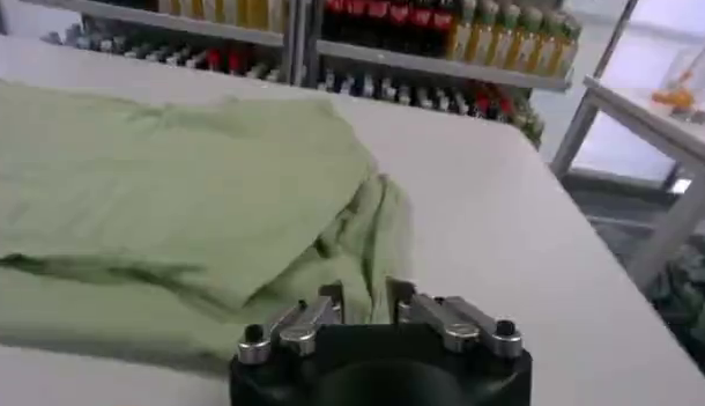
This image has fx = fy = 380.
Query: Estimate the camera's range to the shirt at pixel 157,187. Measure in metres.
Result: around 0.340 metres
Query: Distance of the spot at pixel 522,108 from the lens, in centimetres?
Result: around 146.1 centimetres
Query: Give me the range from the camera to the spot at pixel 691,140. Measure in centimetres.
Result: around 78.1 centimetres
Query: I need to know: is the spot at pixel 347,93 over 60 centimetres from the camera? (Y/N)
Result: Y
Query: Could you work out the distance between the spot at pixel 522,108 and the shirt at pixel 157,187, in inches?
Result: around 56.8 inches
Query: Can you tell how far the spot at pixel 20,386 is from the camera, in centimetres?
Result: around 20.5 centimetres
